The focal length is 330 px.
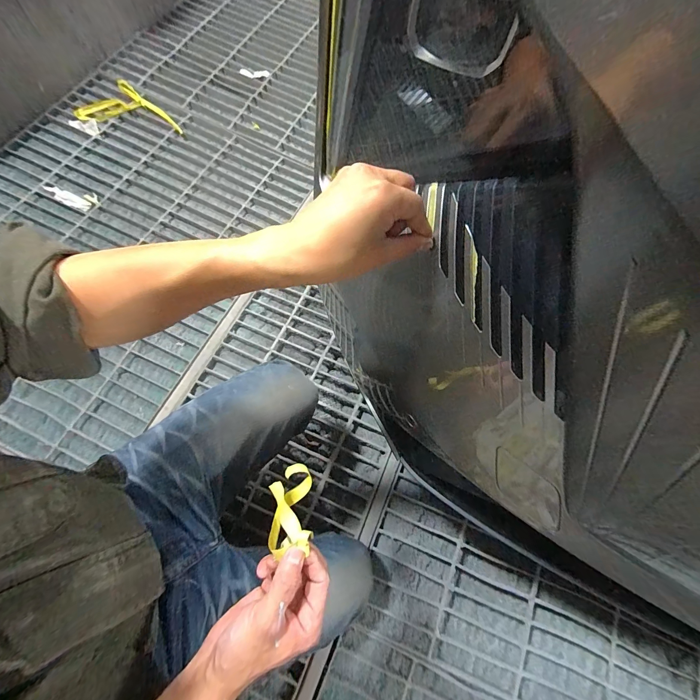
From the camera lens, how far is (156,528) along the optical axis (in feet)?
1.536

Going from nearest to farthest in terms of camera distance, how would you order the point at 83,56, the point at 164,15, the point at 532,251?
the point at 532,251 < the point at 83,56 < the point at 164,15

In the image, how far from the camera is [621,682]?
70.8cm

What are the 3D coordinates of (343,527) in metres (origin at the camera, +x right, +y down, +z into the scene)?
(-0.014, 0.398, 0.749)

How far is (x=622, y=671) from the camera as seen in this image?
0.719 metres

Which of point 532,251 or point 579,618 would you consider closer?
point 532,251

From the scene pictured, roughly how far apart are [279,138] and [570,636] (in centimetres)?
167.3

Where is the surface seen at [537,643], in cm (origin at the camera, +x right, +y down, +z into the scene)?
(42.3, 66.0, 75.3)

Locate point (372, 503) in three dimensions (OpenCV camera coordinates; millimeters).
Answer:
(53, 353, 767)

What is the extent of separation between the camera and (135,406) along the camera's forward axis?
0.851 meters

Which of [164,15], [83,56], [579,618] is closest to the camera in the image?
[579,618]

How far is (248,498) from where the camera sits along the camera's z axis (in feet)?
2.503

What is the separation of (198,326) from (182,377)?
0.511 feet

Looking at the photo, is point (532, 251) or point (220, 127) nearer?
point (532, 251)

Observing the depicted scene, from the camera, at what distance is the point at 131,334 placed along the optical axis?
28.9cm

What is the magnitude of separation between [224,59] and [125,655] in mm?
1776

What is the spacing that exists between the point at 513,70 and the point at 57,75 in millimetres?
1520

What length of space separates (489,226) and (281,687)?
2.919 ft

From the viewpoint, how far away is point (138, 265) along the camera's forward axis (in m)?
0.260

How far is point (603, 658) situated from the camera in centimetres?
72.7

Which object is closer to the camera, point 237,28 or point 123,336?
point 123,336

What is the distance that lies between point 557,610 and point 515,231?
939 mm

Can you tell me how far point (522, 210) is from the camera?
23.3 centimetres
